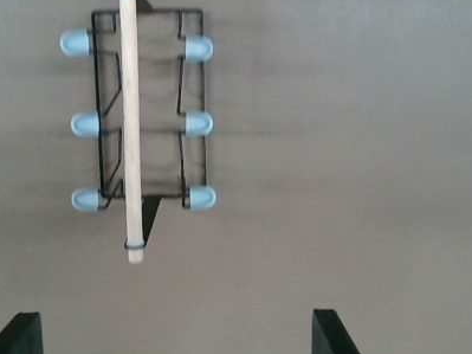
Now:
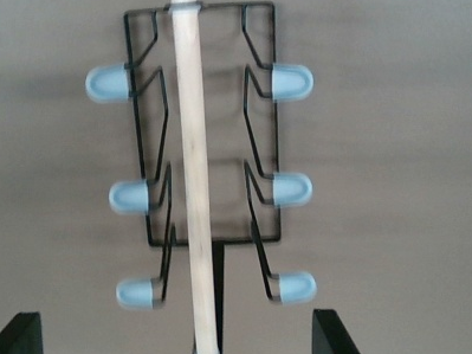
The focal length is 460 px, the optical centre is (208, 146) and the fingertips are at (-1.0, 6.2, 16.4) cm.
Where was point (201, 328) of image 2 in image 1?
[131, 220]
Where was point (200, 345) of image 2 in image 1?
[130, 233]
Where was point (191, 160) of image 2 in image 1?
[127, 94]
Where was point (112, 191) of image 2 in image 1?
[73, 119]
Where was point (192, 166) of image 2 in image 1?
[129, 96]
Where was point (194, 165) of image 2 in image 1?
[129, 96]
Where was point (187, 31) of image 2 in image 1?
[128, 6]
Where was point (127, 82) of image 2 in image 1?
[88, 43]
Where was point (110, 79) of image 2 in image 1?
[77, 40]
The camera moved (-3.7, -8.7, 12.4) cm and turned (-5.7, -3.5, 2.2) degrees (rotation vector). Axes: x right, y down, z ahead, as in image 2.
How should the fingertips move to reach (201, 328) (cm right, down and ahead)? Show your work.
Match in image 1: (131, 220)
Lens distortion: small
Corrected for the turn = (131, 220) rotated by (5.7, 3.5, -2.2) degrees = (162, 176)
Disparity in y = 176 - 328 = -152 px
Pixels from centre = 176 - 146 = 30 px
Depth = (focal length · move down - pixels from centre · move ahead) / disparity = (460 · (-8.7) - 30 · 12.4) / (-152) = (-4002 - 372) / (-152) = -4374 / (-152) = 28.8 cm
Right of the camera = (x - centre x) · depth / focal length = (201 - 208) · 28.8 / 460 = -0.4 cm
Down from the camera = (y - centre y) · depth / focal length = (328 - 146) · 28.8 / 460 = 11.4 cm
Offset = (right, down, depth) - fingertips = (-0.4, 11.4, 28.8) - (-1.0, 6.2, 16.4) = (0.6, 5.2, 12.4) cm
If I closed now, would that point be between the fingertips? no
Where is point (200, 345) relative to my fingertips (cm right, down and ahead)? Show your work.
Match in image 1: (130, 233)
Lens distortion: small
Corrected for the turn = (130, 233) rotated by (5.7, 3.5, -2.2) degrees = (162, 188)
Disparity in y = 188 - 345 = -157 px
Pixels from centre = 188 - 146 = 42 px
Depth = (focal length · move down - pixels from centre · move ahead) / disparity = (460 · (-8.7) - 42 · 12.4) / (-157) = (-4002 - 520.8) / (-157) = -4522.8 / (-157) = 28.8 cm
Right of the camera = (x - centre x) · depth / focal length = (200 - 208) · 28.8 / 460 = -0.5 cm
Down from the camera = (y - centre y) · depth / focal length = (345 - 146) · 28.8 / 460 = 12.5 cm
Offset = (right, down, depth) - fingertips = (-0.5, 12.5, 28.8) - (-1.0, 6.2, 16.4) = (0.5, 6.3, 12.4) cm
If I closed now, would that point be between the fingertips? no
